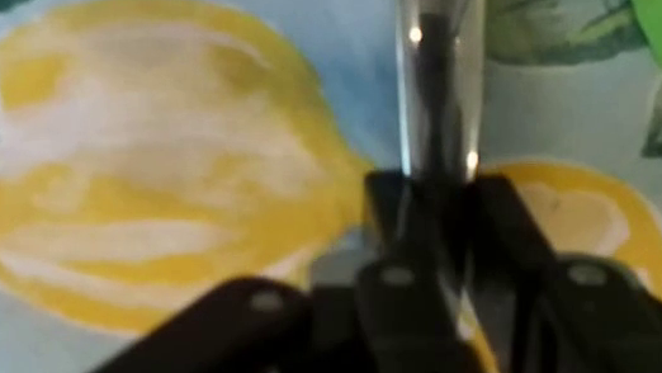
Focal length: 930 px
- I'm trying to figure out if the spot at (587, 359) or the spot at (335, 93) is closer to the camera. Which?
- The spot at (587, 359)
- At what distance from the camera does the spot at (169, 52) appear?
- 16.8 cm
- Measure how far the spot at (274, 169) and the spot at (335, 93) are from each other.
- 1.8 cm
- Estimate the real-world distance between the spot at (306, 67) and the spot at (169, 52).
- 2.5 cm
